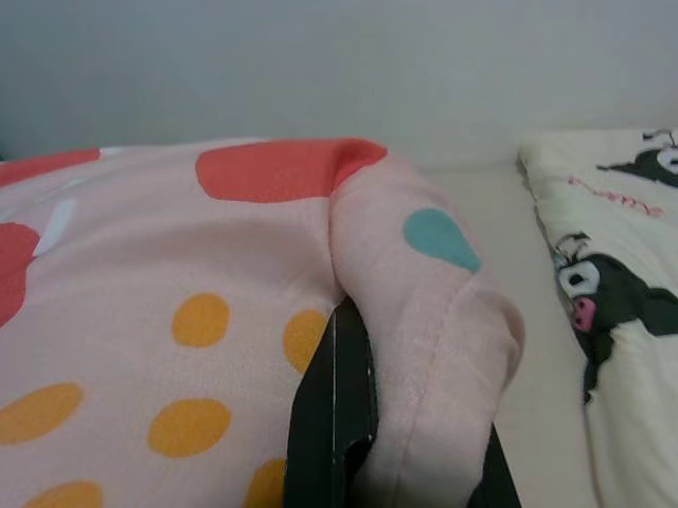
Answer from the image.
(1) What is the distance between the camera and the spot at pixel column 655, row 44 (cm)?
Solution: 85
(2) What's the range from the camera to the pillow seen at column 425, row 348 (cm)?
Solution: 7
(3) What's the camera's distance to the spot at pixel column 72, row 189 (cm)?
Solution: 13
(4) Could you check if the spot at pixel column 21, row 98 is closer to the camera than 50 centimeters?
Solution: no
(5) Distance between the spot at pixel column 72, row 189 and the pillow seen at column 425, row 348 please
In cm, please.
Solution: 12
